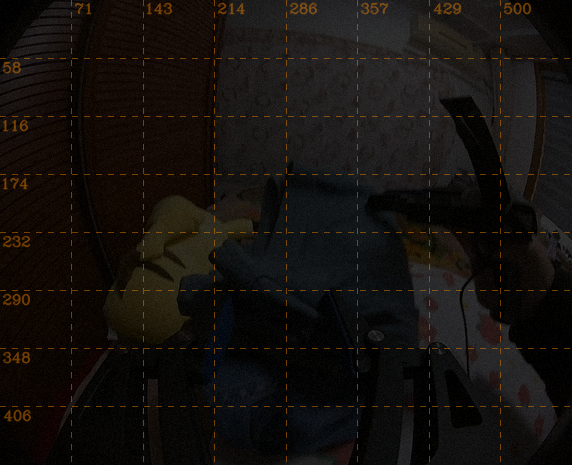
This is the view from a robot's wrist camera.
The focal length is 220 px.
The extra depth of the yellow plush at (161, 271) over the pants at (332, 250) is nineteen centimetres.
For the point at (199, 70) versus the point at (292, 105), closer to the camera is the point at (199, 70).
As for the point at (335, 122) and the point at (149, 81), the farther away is the point at (335, 122).
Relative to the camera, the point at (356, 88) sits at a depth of one hundred forty-five centimetres.
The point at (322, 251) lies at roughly eighteen centimetres from the camera.
